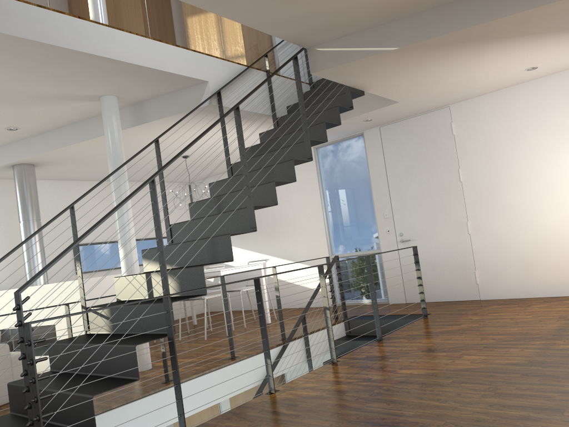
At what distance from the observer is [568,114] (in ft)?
15.8

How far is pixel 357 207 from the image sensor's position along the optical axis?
21.1ft

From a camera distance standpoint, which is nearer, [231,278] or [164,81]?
[164,81]

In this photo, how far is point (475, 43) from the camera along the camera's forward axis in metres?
3.75

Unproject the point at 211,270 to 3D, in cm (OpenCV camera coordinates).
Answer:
(-88, 53, 595)

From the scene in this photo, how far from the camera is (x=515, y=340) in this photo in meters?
3.44

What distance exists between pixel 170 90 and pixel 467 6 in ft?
8.22

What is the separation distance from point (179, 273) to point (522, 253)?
150 inches

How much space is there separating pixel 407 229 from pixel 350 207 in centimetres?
88

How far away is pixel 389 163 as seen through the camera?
19.8ft

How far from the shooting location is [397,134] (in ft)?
19.5

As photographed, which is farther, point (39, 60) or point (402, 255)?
point (402, 255)

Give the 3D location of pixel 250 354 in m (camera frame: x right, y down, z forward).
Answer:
(-0.29, 1.11, 4.25)

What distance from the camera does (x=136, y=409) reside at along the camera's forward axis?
3.35 m

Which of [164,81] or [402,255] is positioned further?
[402,255]

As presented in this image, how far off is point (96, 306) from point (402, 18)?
292 centimetres

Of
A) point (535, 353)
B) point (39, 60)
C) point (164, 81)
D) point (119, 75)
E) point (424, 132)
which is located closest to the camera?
point (535, 353)

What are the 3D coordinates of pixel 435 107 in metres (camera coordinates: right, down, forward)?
(1.71, -1.34, 5.56)

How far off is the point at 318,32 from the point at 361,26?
321mm

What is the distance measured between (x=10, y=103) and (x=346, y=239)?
4142mm

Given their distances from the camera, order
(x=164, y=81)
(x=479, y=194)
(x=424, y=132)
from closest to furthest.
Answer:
(x=164, y=81), (x=479, y=194), (x=424, y=132)

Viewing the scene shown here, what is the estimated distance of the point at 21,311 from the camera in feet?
6.60

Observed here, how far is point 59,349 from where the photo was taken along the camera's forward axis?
2869mm
